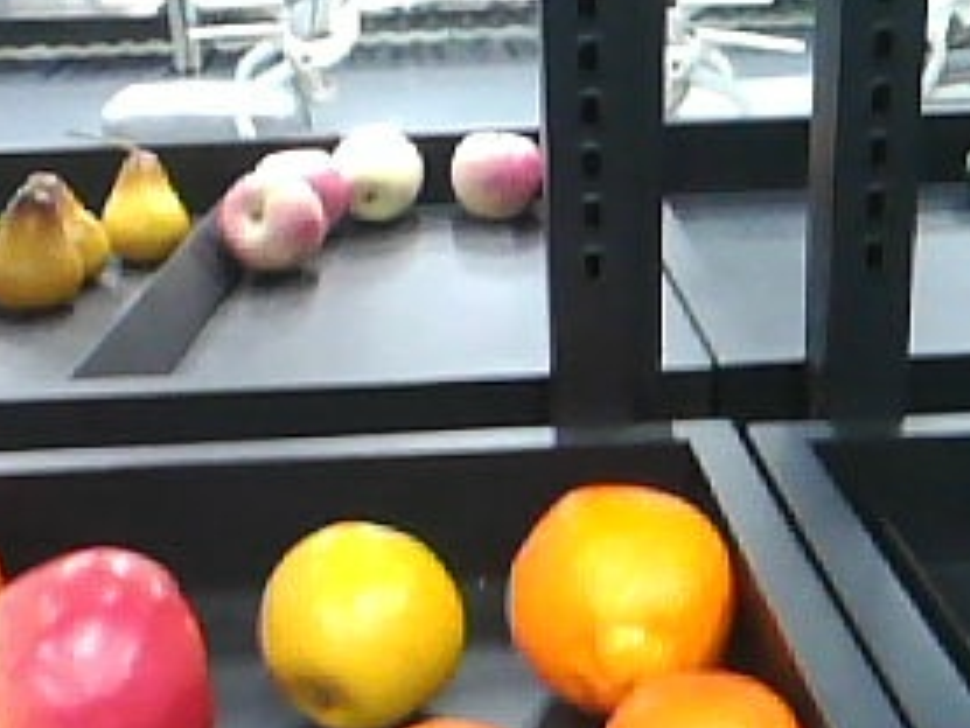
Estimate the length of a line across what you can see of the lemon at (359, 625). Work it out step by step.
True size: about 7.9 cm
Edges: (279, 679), (445, 568)
Size in the image = sqrt((445 - 279)^2 + (679 - 568)^2) = 200 px
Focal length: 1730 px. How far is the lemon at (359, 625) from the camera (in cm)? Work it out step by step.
Distance = focal length * true size / size in the image = 1730 * 7.9 / 200 = 68.3 cm
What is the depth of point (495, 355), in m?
1.180
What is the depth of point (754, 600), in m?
0.680
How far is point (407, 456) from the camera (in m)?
0.826
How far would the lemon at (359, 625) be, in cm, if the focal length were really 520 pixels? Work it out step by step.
Distance = focal length * true size / size in the image = 520 * 7.9 / 200 = 20.5 cm
